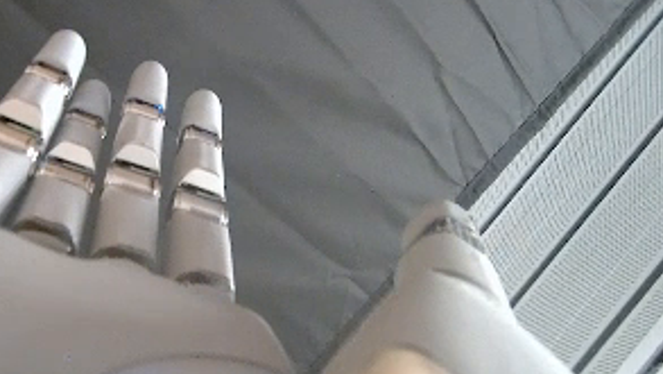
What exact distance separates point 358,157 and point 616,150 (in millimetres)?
621

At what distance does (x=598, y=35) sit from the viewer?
1058 millimetres

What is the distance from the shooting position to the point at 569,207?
1197 mm

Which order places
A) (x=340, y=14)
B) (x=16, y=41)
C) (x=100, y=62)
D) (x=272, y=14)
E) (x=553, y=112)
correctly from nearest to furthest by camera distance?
(x=16, y=41), (x=100, y=62), (x=272, y=14), (x=340, y=14), (x=553, y=112)

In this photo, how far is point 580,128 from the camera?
3.687 feet

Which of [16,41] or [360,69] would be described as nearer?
[16,41]

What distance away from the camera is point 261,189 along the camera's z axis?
0.758 m

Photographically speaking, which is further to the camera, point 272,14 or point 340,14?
point 340,14

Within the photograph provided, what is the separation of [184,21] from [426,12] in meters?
0.391

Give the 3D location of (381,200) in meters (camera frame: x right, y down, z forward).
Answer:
(0.072, 0.018, 0.903)

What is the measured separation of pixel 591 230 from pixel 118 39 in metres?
1.035

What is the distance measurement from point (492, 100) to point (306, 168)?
36.8 cm

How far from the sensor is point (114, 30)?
554 millimetres

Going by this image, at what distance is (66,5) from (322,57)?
366mm

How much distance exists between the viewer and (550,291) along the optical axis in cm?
123.1

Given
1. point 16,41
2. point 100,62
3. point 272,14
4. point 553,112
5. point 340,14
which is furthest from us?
point 553,112

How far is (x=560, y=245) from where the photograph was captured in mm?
1210

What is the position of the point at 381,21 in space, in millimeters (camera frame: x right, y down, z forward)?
(67, -228, 778)

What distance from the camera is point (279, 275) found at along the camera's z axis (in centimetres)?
83.5

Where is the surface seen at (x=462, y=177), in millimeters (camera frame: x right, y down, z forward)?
(215, -19, 993)

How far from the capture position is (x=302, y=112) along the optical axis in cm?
75.2

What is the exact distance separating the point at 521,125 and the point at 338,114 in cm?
39.8

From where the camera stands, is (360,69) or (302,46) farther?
(360,69)
